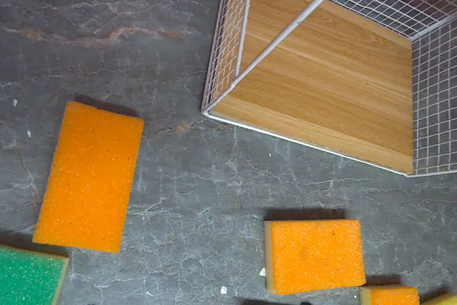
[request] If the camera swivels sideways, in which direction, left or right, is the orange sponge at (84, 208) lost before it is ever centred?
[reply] right
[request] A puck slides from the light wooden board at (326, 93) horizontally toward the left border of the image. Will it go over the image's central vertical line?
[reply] yes
